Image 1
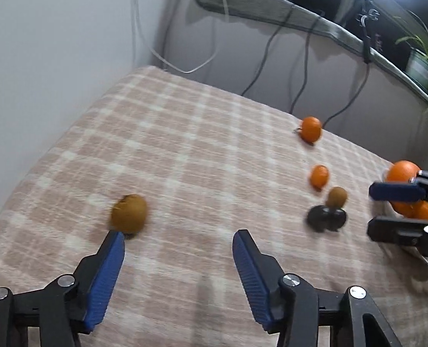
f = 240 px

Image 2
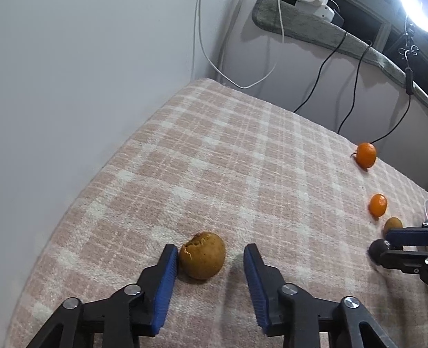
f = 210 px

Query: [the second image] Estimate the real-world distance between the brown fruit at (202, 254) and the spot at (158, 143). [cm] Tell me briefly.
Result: Roughly 12.1 cm.
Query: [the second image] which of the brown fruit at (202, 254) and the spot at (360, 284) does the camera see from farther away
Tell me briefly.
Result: I think the spot at (360, 284).
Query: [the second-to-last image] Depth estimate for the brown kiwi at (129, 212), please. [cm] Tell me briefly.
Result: Depth: 13.9 cm.
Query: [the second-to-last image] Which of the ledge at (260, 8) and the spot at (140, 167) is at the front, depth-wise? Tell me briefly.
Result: The spot at (140, 167) is the nearer one.
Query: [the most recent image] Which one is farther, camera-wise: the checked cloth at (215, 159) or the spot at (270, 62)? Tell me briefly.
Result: The spot at (270, 62).
